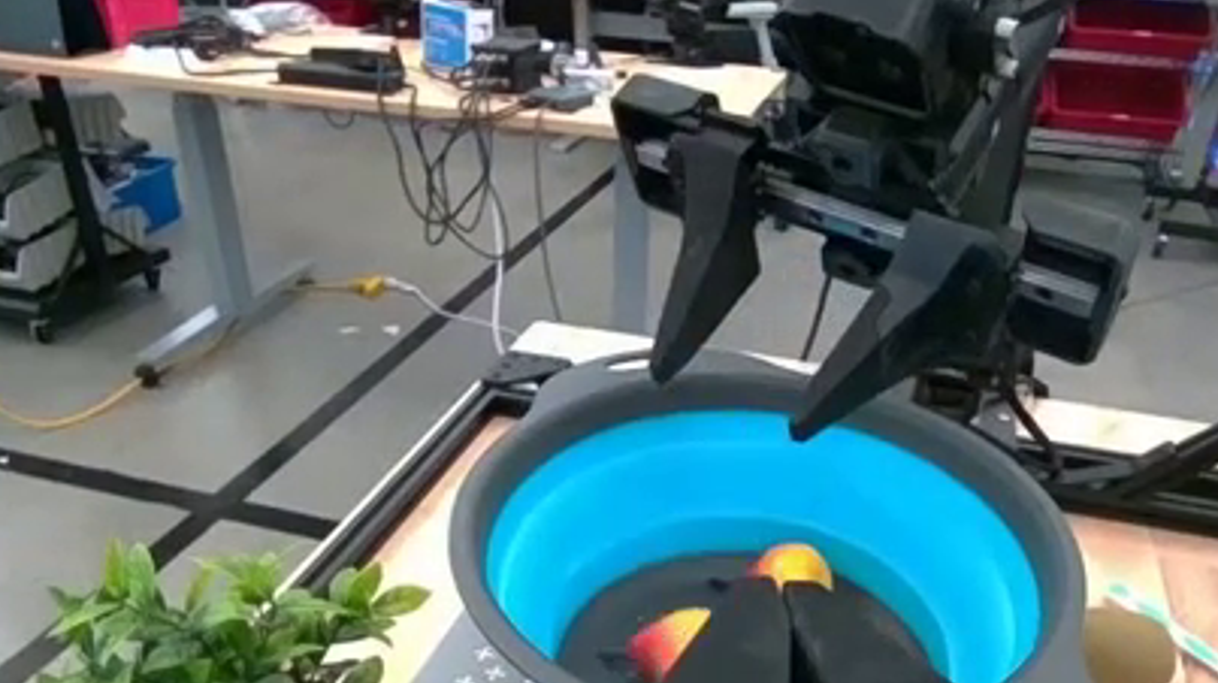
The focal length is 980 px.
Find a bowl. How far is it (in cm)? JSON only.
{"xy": [648, 482], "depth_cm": 39.0}
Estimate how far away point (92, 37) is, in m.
2.280
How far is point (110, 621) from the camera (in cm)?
38.2
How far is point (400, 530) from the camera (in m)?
0.668
